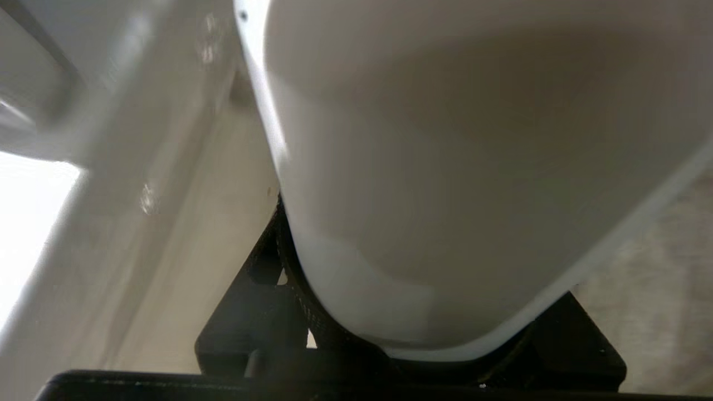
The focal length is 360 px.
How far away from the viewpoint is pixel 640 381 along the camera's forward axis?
1.566ft

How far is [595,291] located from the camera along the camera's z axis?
50.6 centimetres

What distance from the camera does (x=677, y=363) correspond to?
18.94 inches

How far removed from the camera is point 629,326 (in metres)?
0.493

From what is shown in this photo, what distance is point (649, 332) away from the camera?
0.491m
